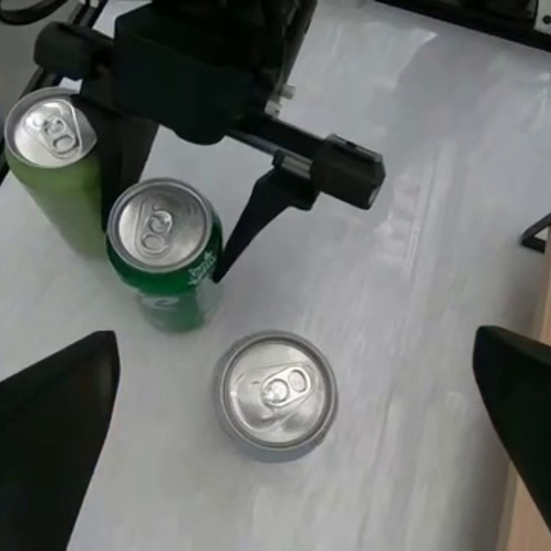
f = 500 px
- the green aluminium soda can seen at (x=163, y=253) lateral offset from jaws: Left by 2.2 inches
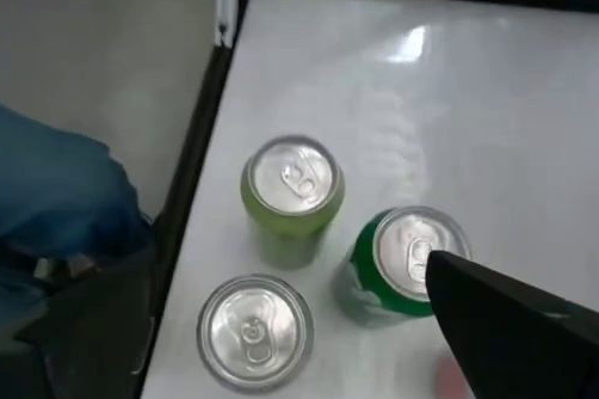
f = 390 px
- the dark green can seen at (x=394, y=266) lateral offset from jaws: Right by 2.5 inches
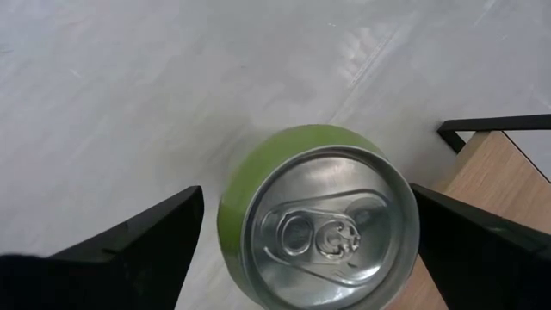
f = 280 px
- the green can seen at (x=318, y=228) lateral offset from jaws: Right by 0.1 inches
